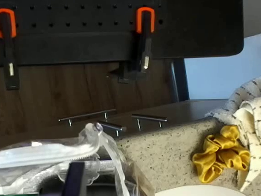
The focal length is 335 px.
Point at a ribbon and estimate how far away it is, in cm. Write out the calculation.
Location: (220, 153)
Edge pixels: (193, 164), (243, 145)
Size in pixels = √((243 - 193)² + (164 - 145)²) = 53 px
Physical size ≈ 8.8 cm
Distance from the camera = focal length × physical size / size in pixels = 335 × 8.8 / 53 = 55.6 cm
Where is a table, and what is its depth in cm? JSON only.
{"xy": [166, 157], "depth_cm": 53.8}
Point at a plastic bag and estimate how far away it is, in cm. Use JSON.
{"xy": [18, 155], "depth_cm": 30.4}
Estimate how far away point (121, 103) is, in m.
1.412
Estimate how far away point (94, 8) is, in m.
0.516
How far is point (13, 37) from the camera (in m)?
0.488
